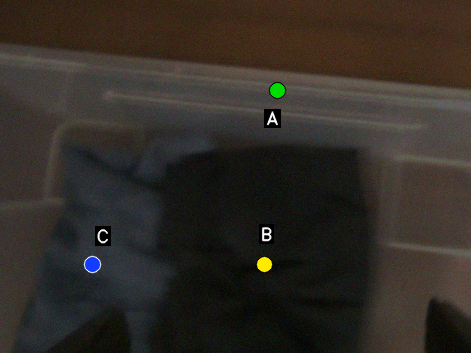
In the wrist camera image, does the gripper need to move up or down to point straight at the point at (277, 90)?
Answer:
In image space, the end effector points at the point at (277, 90) after moving up.
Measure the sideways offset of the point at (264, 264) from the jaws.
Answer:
The arm's lateral step to align the jaws with the point at (264, 264) is 0.002 metres to the right.
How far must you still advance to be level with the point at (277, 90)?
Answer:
Along where the gripper points, the separation between its tips and the point at (277, 90) is 0.146 metres.
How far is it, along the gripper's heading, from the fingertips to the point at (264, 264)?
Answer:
Along the tool axis, the point at (264, 264) sits beyond the tool tip by 0.175 metres.
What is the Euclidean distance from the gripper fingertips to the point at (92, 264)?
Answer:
The distance separating the point at (92, 264) from the fingertips is 0.239 metres.
